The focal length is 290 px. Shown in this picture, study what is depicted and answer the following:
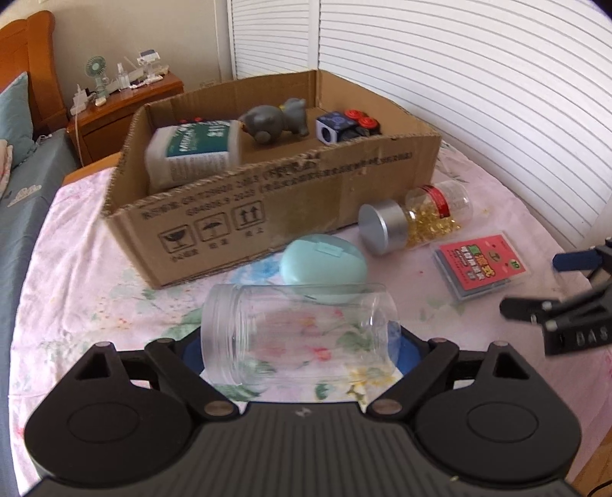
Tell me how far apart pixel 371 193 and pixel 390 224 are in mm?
36

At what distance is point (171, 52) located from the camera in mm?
998

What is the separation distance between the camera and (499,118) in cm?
34.7

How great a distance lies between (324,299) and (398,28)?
576 mm

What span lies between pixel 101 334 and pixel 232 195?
143mm

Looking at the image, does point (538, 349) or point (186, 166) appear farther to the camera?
point (186, 166)

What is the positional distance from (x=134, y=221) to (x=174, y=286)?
67 millimetres

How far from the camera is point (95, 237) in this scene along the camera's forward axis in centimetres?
23.1

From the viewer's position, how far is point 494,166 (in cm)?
40.0

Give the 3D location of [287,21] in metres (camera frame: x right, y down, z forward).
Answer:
(-0.049, -0.750, 0.684)

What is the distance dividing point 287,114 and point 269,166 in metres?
0.157

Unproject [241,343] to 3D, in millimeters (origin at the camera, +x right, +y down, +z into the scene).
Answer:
(-25, 36, 113)

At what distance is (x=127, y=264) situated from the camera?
0.211 m

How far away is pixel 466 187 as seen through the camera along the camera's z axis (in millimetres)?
272

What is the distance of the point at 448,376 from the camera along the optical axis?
0.077 metres

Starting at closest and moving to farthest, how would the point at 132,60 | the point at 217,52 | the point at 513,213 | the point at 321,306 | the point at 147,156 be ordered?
the point at 321,306
the point at 147,156
the point at 513,213
the point at 132,60
the point at 217,52

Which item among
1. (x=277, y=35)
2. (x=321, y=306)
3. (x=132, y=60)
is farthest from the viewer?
(x=132, y=60)

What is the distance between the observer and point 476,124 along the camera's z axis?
1.284ft

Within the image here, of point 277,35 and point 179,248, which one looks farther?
point 277,35

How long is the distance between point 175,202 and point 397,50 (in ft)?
1.808

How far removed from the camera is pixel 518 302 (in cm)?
15.4

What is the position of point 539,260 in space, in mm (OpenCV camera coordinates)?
(228, 4, 205)

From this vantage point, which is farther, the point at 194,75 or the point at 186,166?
the point at 194,75
